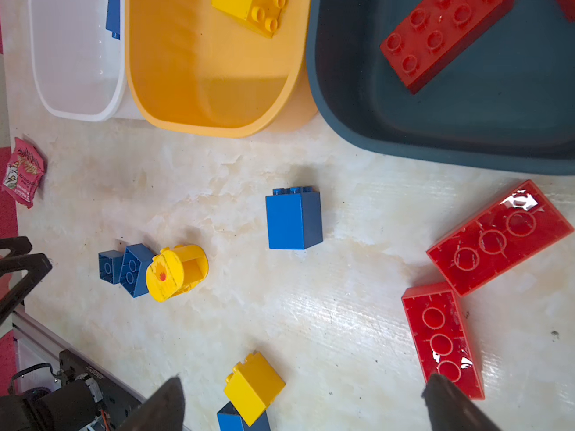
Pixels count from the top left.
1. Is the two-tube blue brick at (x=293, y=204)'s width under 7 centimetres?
yes
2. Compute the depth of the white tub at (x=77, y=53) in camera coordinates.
33.0 centimetres
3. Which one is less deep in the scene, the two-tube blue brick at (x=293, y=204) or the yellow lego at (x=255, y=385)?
the two-tube blue brick
